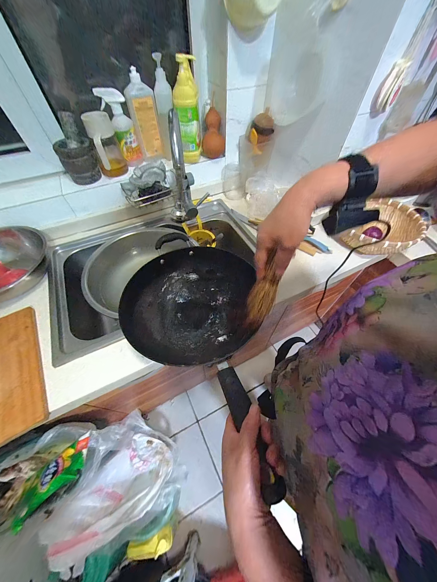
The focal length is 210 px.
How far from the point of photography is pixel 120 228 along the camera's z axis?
78.7 centimetres

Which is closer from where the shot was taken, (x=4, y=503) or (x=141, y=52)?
(x=4, y=503)

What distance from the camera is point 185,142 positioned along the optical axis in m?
0.71

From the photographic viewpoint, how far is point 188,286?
0.60 metres

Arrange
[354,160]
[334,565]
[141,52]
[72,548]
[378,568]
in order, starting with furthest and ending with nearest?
1. [141,52]
2. [72,548]
3. [354,160]
4. [334,565]
5. [378,568]

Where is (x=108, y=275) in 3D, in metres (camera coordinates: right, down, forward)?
(-0.364, -0.050, 0.683)

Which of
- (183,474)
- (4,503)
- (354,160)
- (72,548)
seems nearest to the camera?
(354,160)

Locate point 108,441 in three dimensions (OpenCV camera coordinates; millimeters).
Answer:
(-302, 415, 568)

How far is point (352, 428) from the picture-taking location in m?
0.17

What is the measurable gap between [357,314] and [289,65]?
0.78 meters

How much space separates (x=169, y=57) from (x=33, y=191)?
58.2 centimetres

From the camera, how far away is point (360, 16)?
1.672 ft

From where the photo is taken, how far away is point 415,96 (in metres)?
0.56

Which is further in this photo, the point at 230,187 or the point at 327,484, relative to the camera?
the point at 230,187

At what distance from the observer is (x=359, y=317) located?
0.740 ft

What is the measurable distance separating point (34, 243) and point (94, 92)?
19.51 inches

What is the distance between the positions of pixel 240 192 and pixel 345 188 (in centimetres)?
73.8

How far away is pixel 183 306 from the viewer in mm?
573

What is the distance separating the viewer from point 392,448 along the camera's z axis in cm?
14.9

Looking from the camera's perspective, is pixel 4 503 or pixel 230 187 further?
pixel 230 187

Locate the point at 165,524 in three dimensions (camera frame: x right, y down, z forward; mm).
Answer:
(-199, 871, 770)

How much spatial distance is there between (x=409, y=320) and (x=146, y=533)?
3.601 ft
